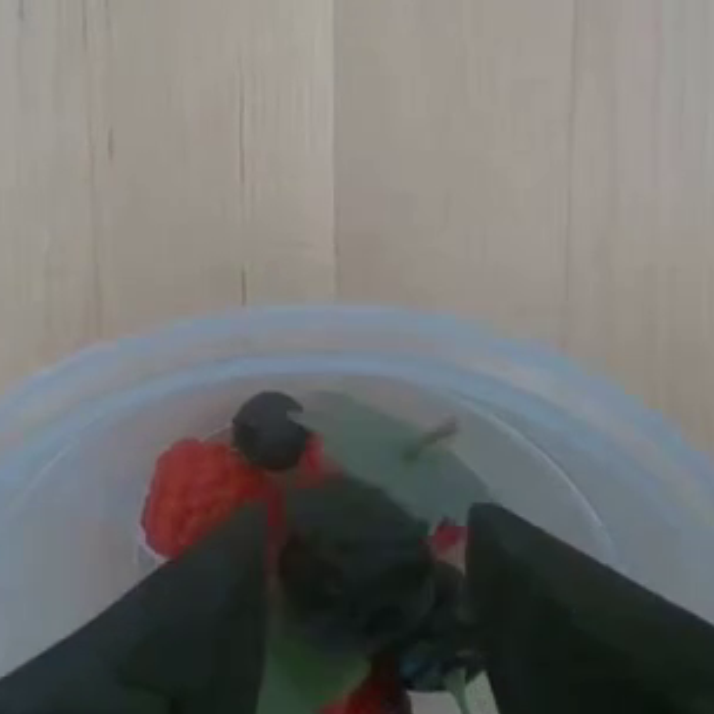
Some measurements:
**Question:** Suppose two copies of the red strawberry at (203,482) slid sideways at the same speed in opposite directions. Which way, right or left, is the one that exits the photo last going?
**Answer:** right

**Question:** Would lifting the red strawberry at (203,482) straight up in the picture leave it on the right side of the image?
**Answer:** no

